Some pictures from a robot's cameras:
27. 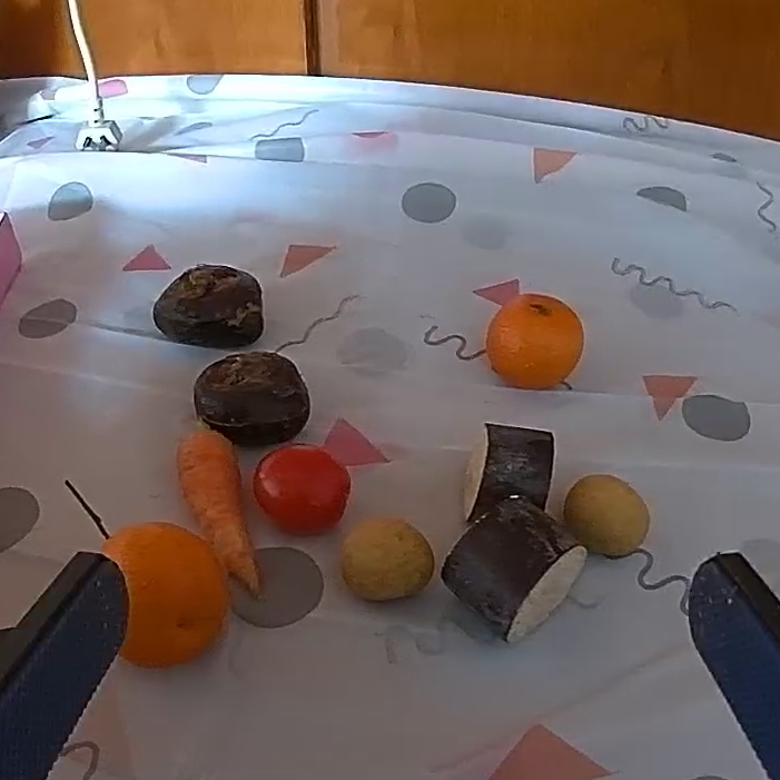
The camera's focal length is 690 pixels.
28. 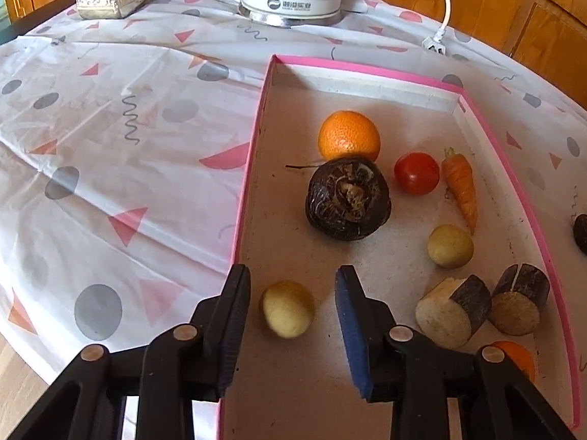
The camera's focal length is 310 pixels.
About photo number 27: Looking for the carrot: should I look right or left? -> left
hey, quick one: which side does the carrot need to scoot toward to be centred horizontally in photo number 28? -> left
